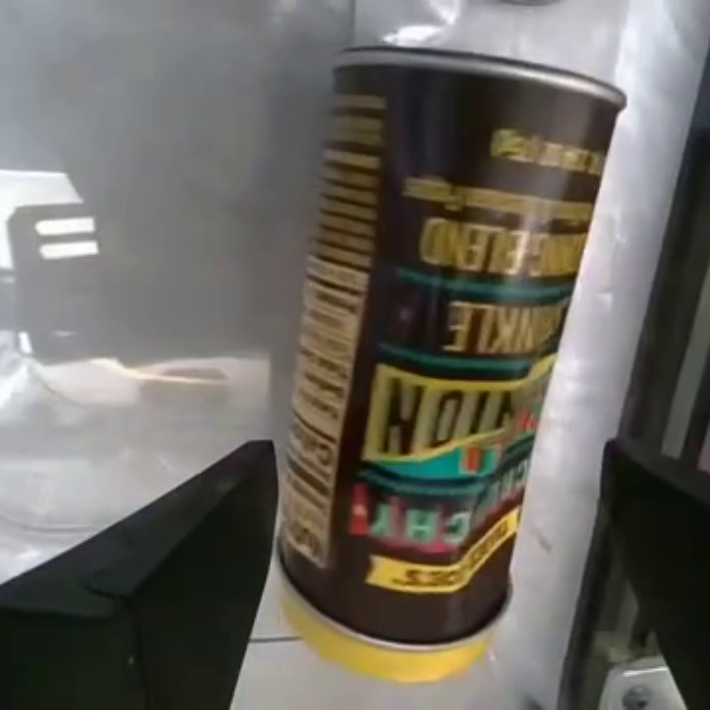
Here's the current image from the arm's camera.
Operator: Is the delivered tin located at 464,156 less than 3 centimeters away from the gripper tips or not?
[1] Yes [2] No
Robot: 2
